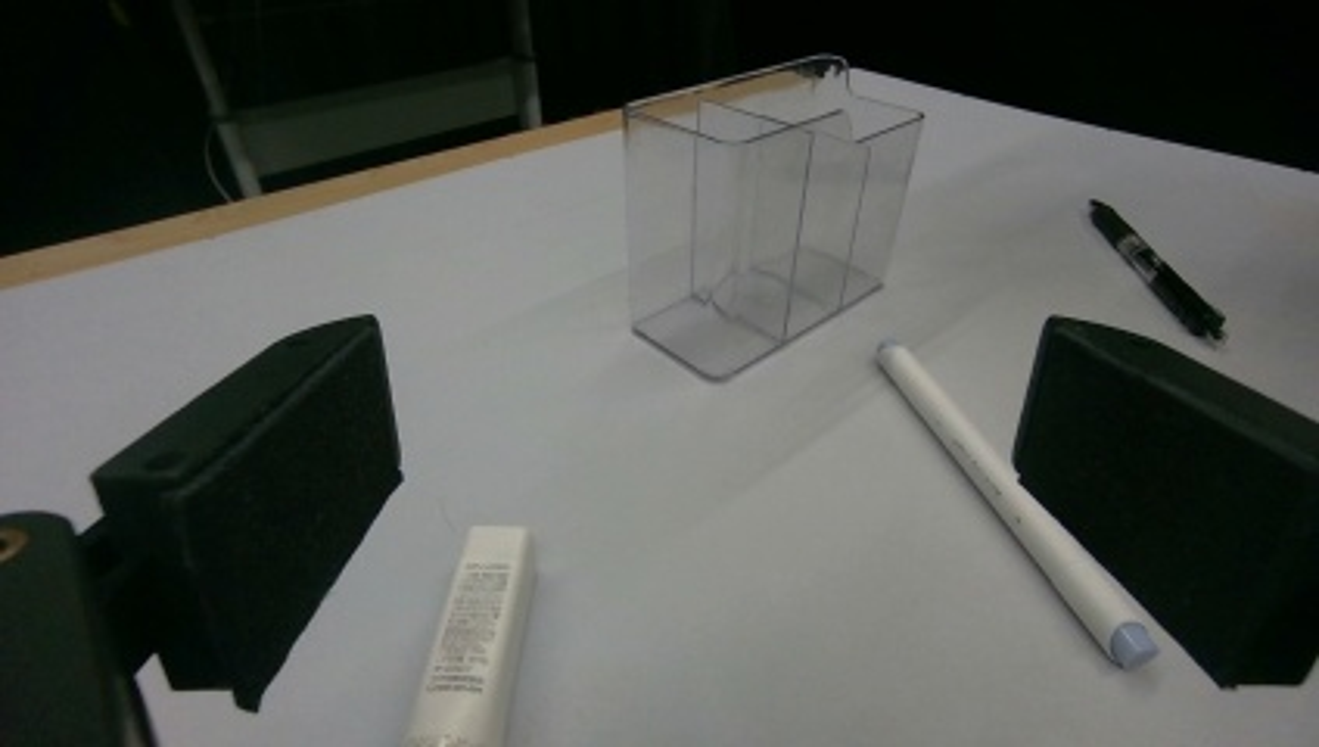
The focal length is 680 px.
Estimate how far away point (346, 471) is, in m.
0.078
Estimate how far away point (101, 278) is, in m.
0.358
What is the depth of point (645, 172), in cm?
26.0
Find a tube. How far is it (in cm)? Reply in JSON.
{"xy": [474, 633], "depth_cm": 17.3}
